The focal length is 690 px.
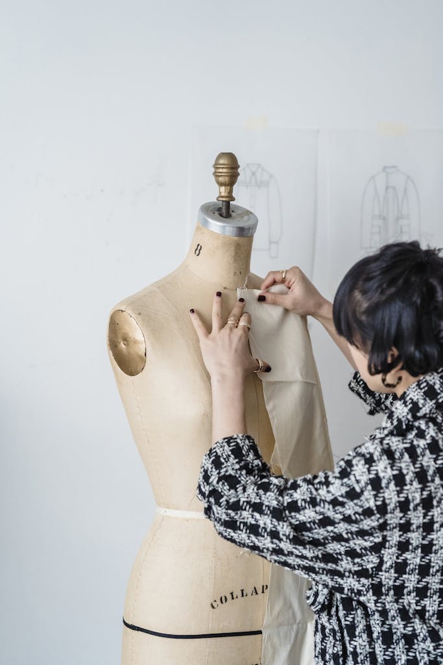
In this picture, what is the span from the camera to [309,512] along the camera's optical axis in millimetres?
919

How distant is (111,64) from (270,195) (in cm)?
62

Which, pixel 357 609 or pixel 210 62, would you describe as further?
pixel 210 62

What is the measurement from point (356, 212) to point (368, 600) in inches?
57.9

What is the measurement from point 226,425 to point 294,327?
35 cm

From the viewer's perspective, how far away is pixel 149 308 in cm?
123

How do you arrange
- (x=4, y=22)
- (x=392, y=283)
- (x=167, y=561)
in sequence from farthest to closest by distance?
(x=4, y=22) → (x=167, y=561) → (x=392, y=283)

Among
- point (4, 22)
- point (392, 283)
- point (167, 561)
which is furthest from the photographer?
point (4, 22)

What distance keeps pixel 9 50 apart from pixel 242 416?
1.49 meters

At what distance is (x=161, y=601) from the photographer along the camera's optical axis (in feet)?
3.94

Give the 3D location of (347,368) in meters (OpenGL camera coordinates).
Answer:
(0.40, -0.11, -2.19)

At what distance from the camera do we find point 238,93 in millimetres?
2115

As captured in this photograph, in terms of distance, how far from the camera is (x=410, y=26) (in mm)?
2188

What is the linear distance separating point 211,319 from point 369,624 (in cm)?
57

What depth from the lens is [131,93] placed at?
208cm

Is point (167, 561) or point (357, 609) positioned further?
point (167, 561)

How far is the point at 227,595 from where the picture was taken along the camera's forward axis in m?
1.19

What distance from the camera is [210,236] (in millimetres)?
1287

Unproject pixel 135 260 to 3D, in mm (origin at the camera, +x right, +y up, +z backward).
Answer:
(-266, 223, -2129)

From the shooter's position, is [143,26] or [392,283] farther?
[143,26]

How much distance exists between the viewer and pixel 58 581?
2.18 m

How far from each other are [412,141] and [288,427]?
133 centimetres

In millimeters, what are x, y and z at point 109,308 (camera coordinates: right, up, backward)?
(-345, 75, -2135)
